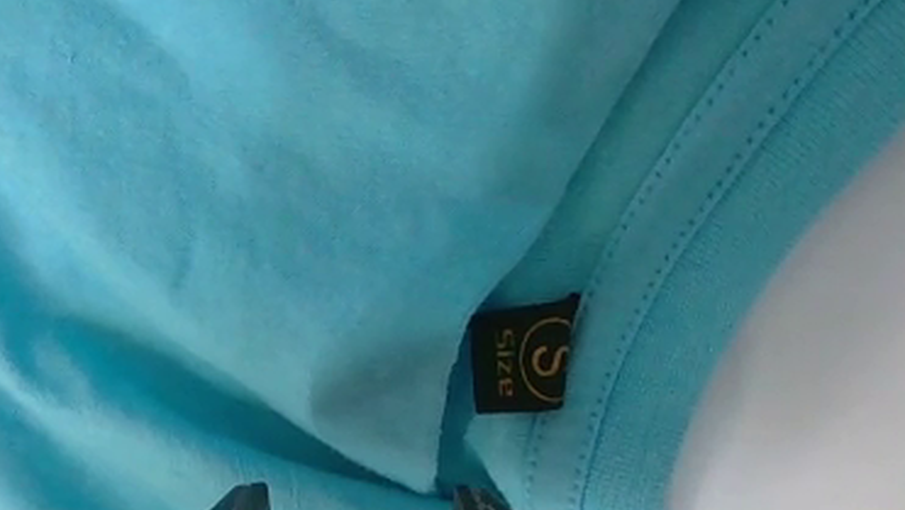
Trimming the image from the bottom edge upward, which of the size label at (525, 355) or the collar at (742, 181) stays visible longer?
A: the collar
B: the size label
A
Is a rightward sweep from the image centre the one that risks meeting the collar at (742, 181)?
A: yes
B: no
A
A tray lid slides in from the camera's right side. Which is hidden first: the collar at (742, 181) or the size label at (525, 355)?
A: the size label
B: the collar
B
